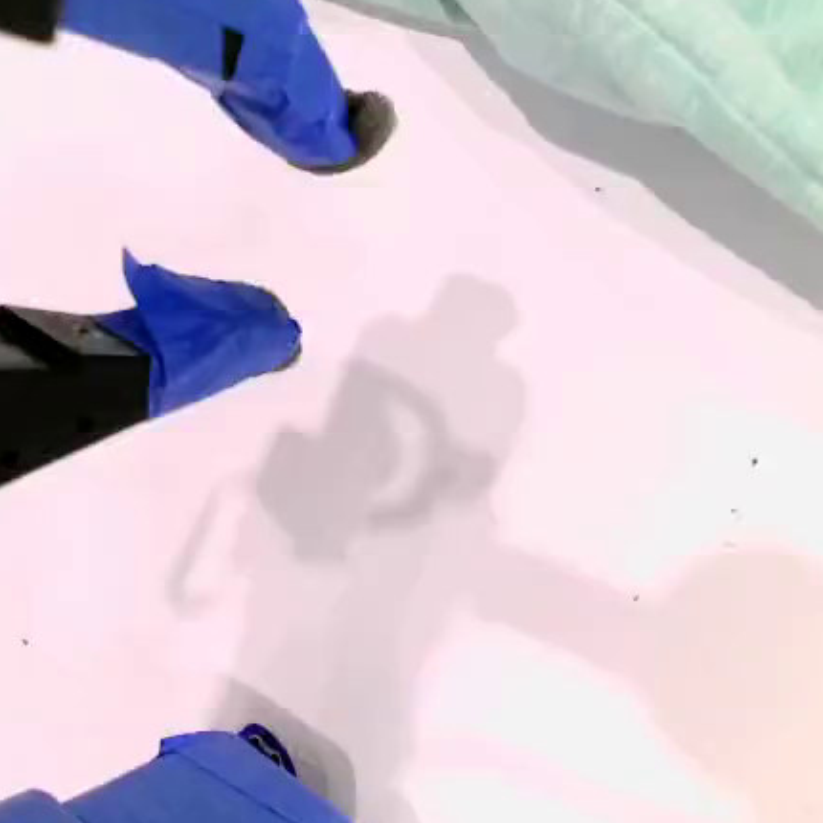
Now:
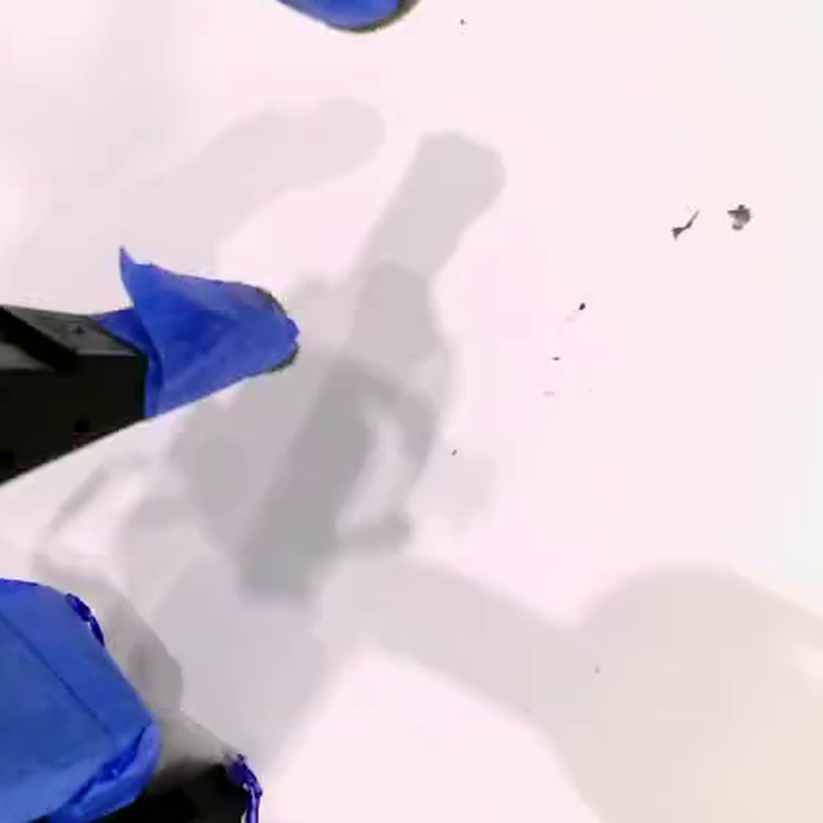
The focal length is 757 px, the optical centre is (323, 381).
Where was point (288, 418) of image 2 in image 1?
[438, 532]
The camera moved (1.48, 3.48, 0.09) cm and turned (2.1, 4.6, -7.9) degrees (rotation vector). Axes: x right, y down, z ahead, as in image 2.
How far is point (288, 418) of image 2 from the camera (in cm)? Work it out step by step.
Same point in image 1: (438, 532)
Lens distortion: small
Without the rotation = (438, 532) rotated by (-2.1, -4.6, 7.9) degrees = (354, 570)
Parallax in y = 570 − 418 = 152 px
Pixels from centre = 570 − 381 = 189 px
Depth = (focal length × move down − pixels from centre × move ahead) / parallax = (757 × 3.48 − 189 × 0.09) / 152 = (2634.36 − 17.01) / 152 = 2617.35 / 152 = 17.2 cm
